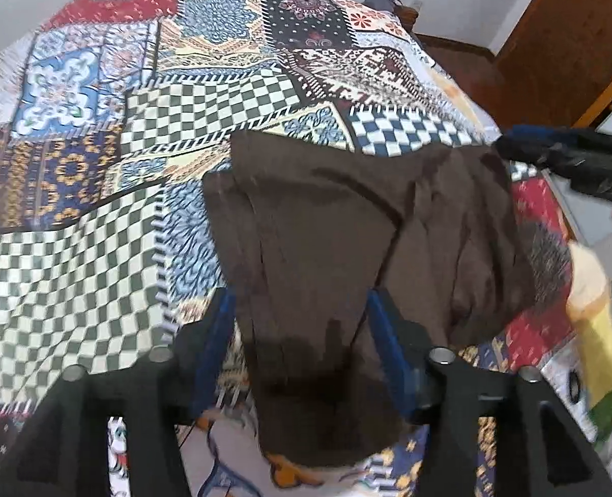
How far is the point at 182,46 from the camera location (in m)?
0.343

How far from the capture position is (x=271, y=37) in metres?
0.402

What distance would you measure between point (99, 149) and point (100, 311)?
200 mm

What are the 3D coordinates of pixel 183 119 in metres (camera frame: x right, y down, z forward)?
(-0.138, -0.143, 0.311)

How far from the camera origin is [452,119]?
371 millimetres

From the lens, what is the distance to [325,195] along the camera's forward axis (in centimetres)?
22.5

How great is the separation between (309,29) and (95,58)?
1.099ft

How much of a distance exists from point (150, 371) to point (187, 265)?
0.150 m

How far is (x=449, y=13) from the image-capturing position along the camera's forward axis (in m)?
1.314

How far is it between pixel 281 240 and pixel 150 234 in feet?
0.350

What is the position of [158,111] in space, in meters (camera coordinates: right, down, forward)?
(-0.171, -0.154, 0.307)

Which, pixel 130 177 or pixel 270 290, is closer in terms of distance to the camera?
pixel 270 290

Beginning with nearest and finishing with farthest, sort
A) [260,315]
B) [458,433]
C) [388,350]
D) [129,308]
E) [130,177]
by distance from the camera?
[458,433] < [388,350] < [260,315] < [129,308] < [130,177]

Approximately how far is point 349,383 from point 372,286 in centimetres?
6.6

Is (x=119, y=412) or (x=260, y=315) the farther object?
(x=260, y=315)

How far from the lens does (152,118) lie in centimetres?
30.5

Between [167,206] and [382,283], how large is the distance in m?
0.175

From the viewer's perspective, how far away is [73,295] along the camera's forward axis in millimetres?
223

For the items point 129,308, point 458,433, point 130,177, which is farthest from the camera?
point 130,177

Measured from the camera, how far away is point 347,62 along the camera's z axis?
41.1cm

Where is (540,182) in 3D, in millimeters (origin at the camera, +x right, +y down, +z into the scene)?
(286, -72, 297)

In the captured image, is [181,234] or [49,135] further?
[49,135]

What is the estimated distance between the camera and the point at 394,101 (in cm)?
31.0
